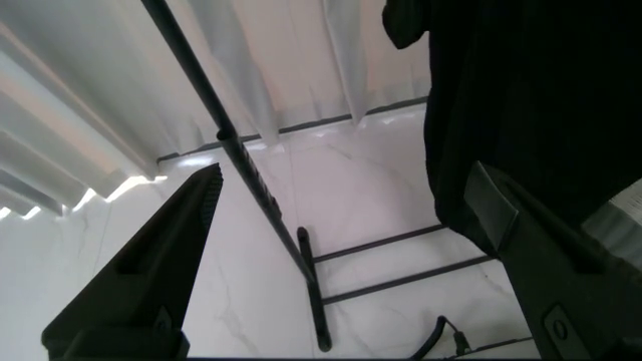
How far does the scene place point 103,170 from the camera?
1.369m

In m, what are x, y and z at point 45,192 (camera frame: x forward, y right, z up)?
(1.310, -1.131, -0.037)

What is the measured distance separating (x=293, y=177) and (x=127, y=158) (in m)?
0.686

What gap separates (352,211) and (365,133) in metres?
0.380

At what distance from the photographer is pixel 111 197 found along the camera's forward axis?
55.94 inches

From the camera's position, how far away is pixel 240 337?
1.023 meters

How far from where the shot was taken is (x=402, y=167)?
1.277 m

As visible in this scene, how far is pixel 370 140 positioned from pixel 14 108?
1.284 meters

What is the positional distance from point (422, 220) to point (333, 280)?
0.378 m

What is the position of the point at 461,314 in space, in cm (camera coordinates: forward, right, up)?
(96.3, 42.4, -39.4)

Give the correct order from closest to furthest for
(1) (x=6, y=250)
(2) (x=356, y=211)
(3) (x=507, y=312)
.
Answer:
1. (3) (x=507, y=312)
2. (2) (x=356, y=211)
3. (1) (x=6, y=250)

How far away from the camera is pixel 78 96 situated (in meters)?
1.099

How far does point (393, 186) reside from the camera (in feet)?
4.070

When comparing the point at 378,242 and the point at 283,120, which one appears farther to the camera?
the point at 283,120

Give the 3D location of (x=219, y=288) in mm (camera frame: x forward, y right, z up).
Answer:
(1123, -351, -367)

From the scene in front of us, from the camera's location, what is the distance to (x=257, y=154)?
4.680 ft

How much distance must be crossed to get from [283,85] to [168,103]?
0.467 m

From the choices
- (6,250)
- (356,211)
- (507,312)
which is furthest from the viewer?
(6,250)

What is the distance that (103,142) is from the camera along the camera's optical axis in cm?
122.7

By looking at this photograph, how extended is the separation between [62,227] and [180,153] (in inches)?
22.86

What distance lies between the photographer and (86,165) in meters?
1.315

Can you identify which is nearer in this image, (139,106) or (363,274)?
(363,274)

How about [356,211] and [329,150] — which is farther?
[329,150]
